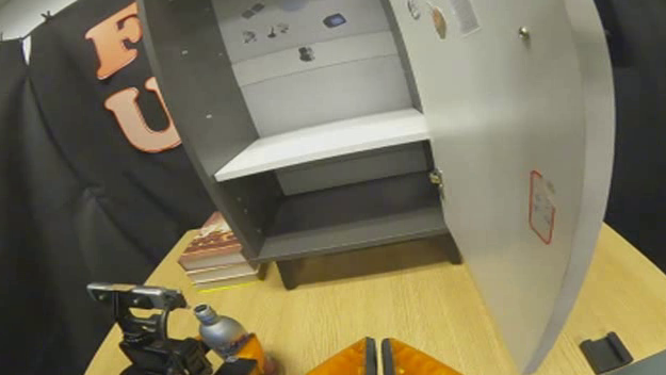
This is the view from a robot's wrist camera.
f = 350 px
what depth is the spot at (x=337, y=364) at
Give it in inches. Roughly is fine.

4 inches.

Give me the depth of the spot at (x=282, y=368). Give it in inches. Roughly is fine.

19 inches.

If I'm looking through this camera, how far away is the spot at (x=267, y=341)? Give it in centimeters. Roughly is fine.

55 centimeters.

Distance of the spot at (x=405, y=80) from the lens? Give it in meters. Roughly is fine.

0.88 meters.

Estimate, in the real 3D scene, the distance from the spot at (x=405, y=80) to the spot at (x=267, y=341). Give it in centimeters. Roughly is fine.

79 centimeters.

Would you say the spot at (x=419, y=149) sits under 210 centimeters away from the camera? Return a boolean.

True

